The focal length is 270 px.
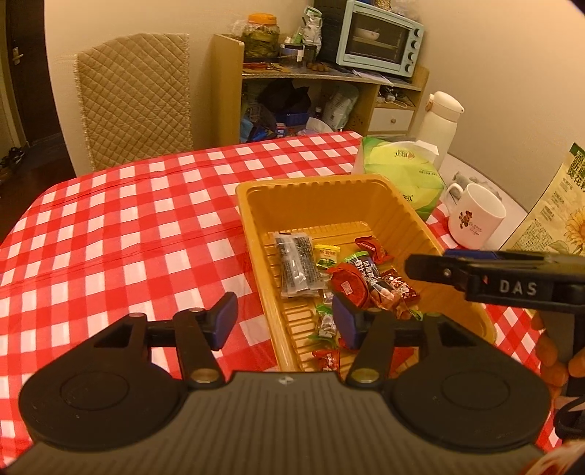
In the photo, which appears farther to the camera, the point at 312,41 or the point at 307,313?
the point at 312,41

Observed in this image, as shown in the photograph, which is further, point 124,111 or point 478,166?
point 478,166

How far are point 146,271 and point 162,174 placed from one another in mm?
194

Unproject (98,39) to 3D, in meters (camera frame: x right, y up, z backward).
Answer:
(-0.745, 0.763, -0.682)

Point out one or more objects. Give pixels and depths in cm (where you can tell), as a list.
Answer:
- sunflower-seed bag (552, 212)
- red snack packet (347, 285)
- orange plastic tray (329, 194): 35.3 cm

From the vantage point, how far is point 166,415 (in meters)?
0.04

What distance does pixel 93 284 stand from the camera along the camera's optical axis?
0.859 ft

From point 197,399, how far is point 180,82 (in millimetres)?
1046

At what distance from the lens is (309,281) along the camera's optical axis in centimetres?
28.5

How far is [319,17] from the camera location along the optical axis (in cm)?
86.9

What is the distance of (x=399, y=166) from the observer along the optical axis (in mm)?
372

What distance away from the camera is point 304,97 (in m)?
1.16

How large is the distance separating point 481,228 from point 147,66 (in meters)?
1.06

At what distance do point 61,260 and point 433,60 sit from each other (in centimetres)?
146.7

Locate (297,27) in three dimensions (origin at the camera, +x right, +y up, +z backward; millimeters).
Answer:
(56, 944, -1006)

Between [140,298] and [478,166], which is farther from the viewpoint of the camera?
[478,166]

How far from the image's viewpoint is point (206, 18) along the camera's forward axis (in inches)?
32.92

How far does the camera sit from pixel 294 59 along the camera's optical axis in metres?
0.88
